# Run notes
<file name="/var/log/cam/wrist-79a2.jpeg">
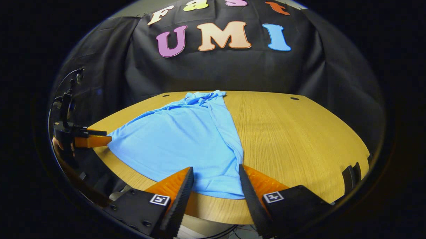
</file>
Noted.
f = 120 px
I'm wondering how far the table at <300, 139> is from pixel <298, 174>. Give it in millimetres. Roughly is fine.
115 millimetres or so.
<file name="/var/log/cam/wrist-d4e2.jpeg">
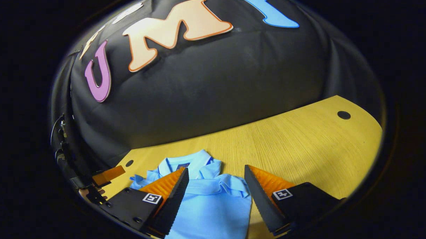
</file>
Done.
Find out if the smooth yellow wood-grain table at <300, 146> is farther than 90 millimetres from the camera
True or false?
True
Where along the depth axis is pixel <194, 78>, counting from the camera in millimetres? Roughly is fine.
The camera is 301 millimetres from pixel <194, 78>.
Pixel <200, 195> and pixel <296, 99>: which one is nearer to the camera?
Pixel <200, 195> sits closer.
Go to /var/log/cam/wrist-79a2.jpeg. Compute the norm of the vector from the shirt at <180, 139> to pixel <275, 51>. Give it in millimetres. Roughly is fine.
I'd say 811 millimetres.
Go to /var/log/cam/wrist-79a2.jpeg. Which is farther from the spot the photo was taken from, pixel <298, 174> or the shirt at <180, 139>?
It's the shirt at <180, 139>.
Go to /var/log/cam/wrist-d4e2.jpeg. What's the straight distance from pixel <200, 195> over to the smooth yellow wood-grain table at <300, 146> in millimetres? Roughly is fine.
Looks like 241 millimetres.
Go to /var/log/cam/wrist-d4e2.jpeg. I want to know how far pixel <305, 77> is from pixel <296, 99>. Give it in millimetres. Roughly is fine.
Estimated: 104 millimetres.
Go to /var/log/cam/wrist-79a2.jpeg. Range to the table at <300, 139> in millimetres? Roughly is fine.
Estimated at 195 millimetres.
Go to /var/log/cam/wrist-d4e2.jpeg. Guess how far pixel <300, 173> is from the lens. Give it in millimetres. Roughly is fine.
Around 134 millimetres.
